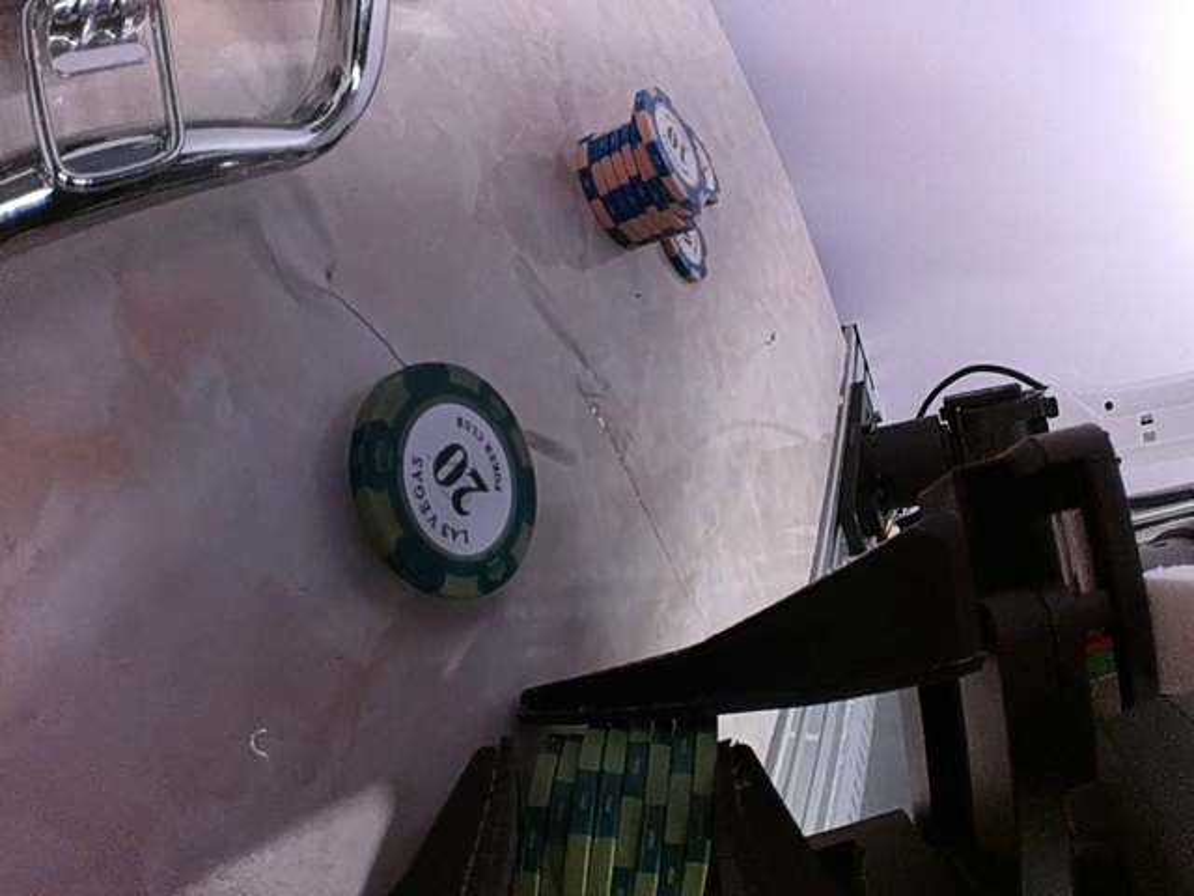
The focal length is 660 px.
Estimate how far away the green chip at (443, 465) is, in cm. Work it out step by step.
Real size ≈ 3.8 cm
Edge pixels: (443, 364), (443, 594)
Apparent size = 594 - 364 = 230 px
Depth = focal length · real size / apparent size = 660 · 3.8 / 230 = 10.9 cm
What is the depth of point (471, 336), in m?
0.13
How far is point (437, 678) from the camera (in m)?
0.10
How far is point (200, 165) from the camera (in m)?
0.07
